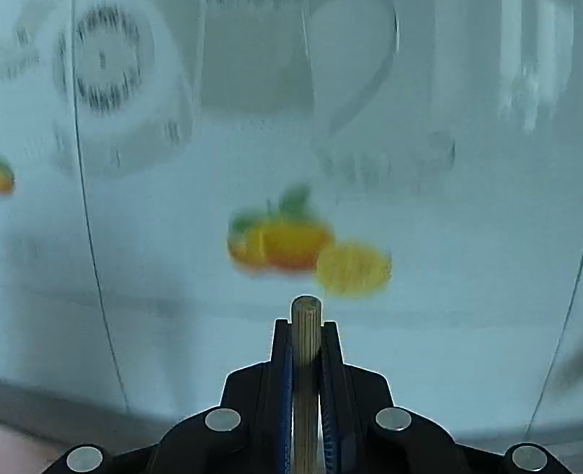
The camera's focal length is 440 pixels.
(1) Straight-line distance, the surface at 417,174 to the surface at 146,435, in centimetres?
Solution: 28.0 centimetres
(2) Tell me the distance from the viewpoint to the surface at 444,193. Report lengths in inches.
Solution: 9.6 inches
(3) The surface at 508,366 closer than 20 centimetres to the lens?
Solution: no
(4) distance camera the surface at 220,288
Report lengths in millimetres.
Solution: 282 millimetres
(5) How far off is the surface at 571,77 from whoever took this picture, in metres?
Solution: 0.209 metres
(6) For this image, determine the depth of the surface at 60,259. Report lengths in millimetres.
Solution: 291 millimetres
